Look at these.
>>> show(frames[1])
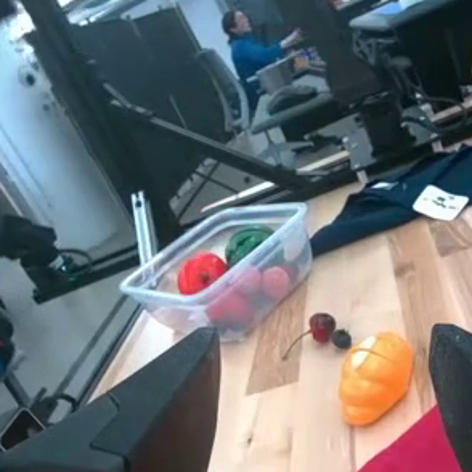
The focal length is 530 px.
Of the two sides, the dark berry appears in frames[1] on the right.
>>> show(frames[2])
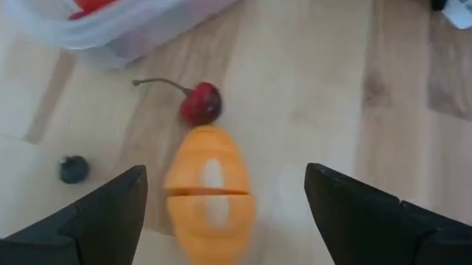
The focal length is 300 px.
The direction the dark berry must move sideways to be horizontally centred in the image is right.
